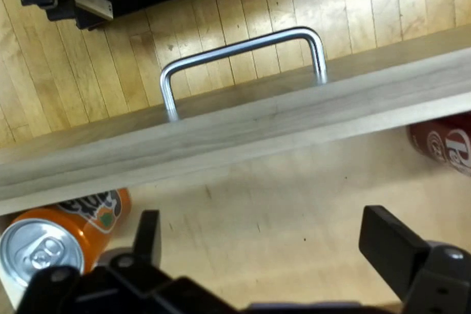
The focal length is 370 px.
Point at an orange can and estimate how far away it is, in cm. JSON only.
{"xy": [72, 231], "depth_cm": 22.2}
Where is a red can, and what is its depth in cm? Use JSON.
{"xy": [469, 145], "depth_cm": 20.7}
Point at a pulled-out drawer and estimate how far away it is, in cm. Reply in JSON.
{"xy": [269, 200], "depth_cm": 31.0}
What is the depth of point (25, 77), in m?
1.007
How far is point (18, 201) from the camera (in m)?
0.229
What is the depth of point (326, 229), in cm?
31.3
